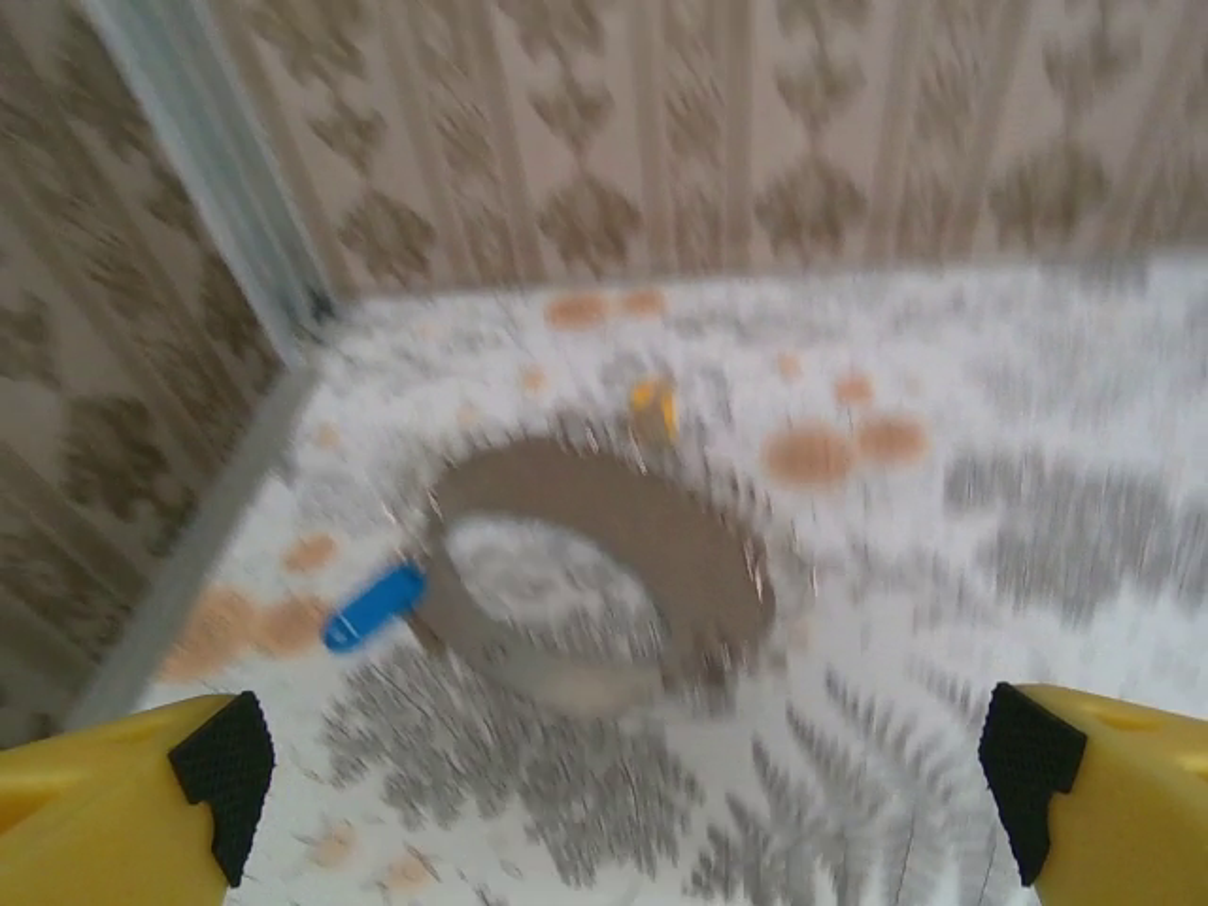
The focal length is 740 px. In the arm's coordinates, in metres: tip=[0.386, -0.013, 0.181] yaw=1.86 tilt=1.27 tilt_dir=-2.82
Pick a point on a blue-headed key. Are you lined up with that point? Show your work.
Blue-headed key: pixel (372, 604)
Going straight down, the gripper lands: below the picture
Gap right in the picture ≈ -0.123 m
Gap up in the picture ≈ 0.141 m
Picture right, in the arm's axes = (cos(yaw), sin(yaw)) = (cos(1.86), sin(1.86)) = (-0.285, 0.958)
Picture up, in the arm's axes = (-sin(yaw), cos(yaw)) = (-0.958, -0.285)
Move = gap right × picture right + gap up × picture up = -0.123 × (-0.285, 0.958) + 0.141 × (-0.958, -0.285) = (-0.100, -0.158) m
Goal = tip + move = (0.386, -0.013) + (-0.100, -0.158) = (0.286, -0.171) m
Distance to move = √((-0.100)² + (-0.158)²) = 0.187 m
Lined up (within 0.02 m)? 0.187 ≥ 0.02, so no
